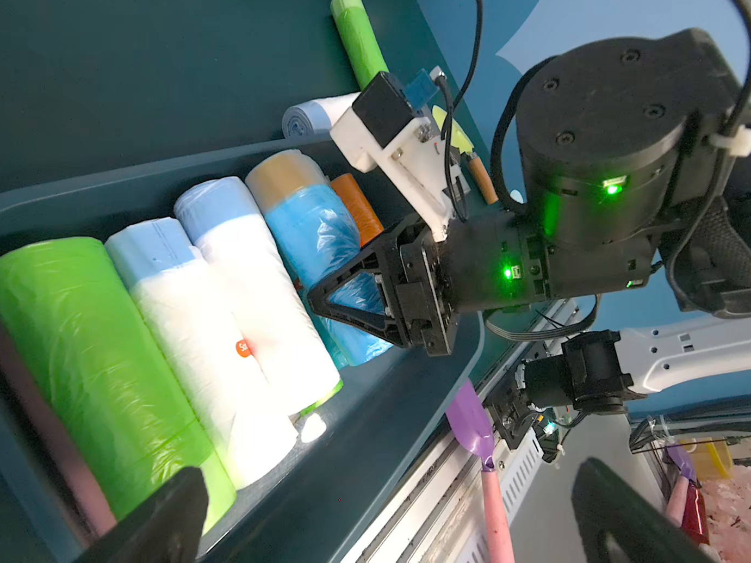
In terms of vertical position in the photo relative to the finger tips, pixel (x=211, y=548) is further down.
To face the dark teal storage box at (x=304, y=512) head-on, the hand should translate 5.7 centimetres to the left and 17.2 centimetres down.
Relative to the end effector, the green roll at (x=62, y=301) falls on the left.
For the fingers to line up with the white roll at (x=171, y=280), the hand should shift 11.4 centimetres to the left.
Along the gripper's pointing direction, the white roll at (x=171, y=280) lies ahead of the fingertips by 10.7 centimetres.
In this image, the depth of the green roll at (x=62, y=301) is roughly 15.9 centimetres.
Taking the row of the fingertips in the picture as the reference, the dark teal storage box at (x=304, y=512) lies below it.
